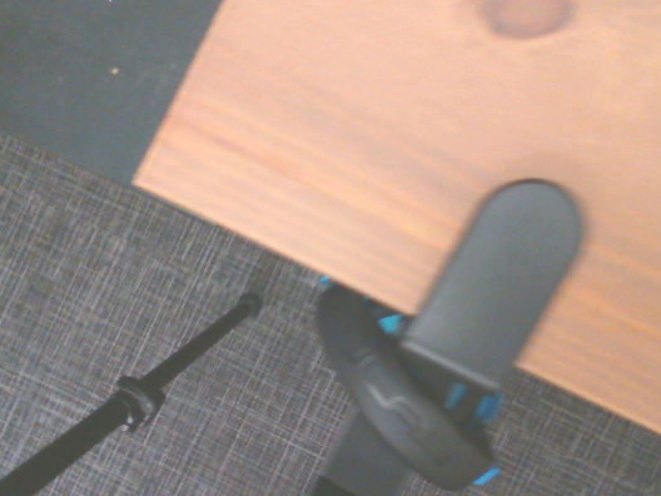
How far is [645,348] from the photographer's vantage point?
0.832ft

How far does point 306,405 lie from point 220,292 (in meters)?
0.189

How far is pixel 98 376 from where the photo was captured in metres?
1.035

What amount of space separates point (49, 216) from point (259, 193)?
86.0 cm

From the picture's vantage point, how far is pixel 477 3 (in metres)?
0.251

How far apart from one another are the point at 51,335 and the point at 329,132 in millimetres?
885

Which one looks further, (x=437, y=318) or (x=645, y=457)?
(x=645, y=457)

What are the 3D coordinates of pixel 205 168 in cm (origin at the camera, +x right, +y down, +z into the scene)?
(-4.2, -2.7, 25.9)

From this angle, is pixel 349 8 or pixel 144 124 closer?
pixel 349 8

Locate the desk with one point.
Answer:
[458,107]

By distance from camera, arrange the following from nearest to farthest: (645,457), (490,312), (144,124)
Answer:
(490,312)
(144,124)
(645,457)

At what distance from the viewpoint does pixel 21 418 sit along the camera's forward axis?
104.3 centimetres

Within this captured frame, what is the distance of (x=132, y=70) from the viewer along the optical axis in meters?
0.558

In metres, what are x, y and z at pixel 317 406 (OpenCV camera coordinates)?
(-0.017, 0.211, 1.011)

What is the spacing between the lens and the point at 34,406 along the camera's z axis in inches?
41.00

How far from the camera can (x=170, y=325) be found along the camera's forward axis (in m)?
1.027

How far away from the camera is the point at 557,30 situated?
250 mm

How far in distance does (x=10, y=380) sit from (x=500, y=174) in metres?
0.954

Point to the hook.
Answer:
(492, 283)
